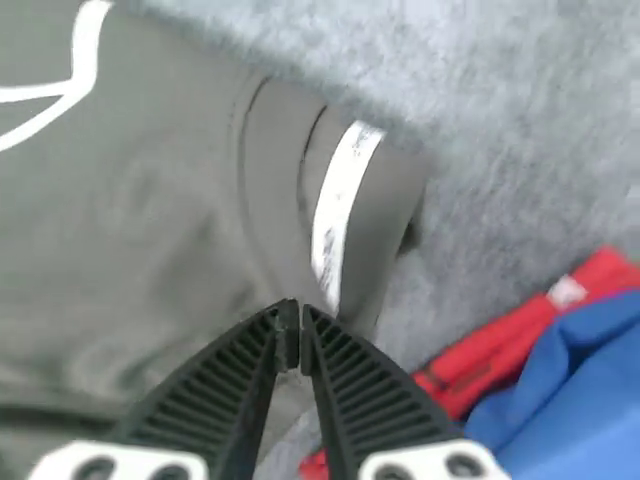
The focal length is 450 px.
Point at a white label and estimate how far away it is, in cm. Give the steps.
Pixel: (335, 214)
Edges: (321, 283), (362, 122)
Size in the image = √((362 - 321)² + (283 - 122)²) = 166 px
True size ≈ 5.9 cm
Depth = focal length × true size / size in the image = 450 × 5.9 / 166 = 16.0 cm
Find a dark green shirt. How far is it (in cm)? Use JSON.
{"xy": [131, 221], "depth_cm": 15.8}
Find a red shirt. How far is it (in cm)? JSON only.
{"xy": [490, 365], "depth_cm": 16.8}
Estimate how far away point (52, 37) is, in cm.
13.9
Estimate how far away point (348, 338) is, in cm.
11.5
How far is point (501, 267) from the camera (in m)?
0.179
